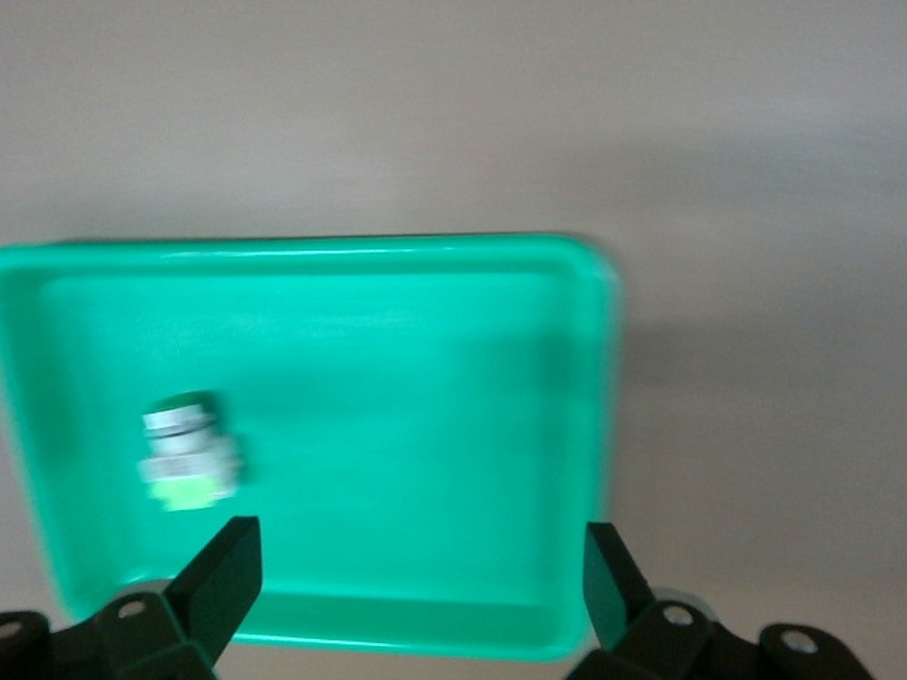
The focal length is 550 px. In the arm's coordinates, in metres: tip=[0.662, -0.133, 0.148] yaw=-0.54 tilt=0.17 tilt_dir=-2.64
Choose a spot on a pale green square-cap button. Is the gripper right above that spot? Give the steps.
Pale green square-cap button: pixel (183, 455)
Where the gripper would land: (462, 394)
Gap right in the picture ≈ -0.156 m
Gap up in the picture ≈ -0.029 m
Picture right, in the arm's axes = (cos(yaw), sin(yaw)) = (cos(-0.54), sin(-0.54)) = (0.858, -0.514)
Picture up, in the arm's axes = (-sin(yaw), cos(yaw)) = (0.514, 0.858)
Move = gap right * picture right + gap up * picture up = -0.156 * (0.858, -0.514) + (-0.029) * (0.514, 0.858) = (-0.149, 0.055) m
Target = tip + move = (0.662, -0.133) + (-0.149, 0.055) = (0.513, -0.078) m
Length of the move = sqrt((-0.149)^2 + 0.055^2) = 0.159 m
Lined up (within 0.02 m)? 0.159 >= 0.02, so no
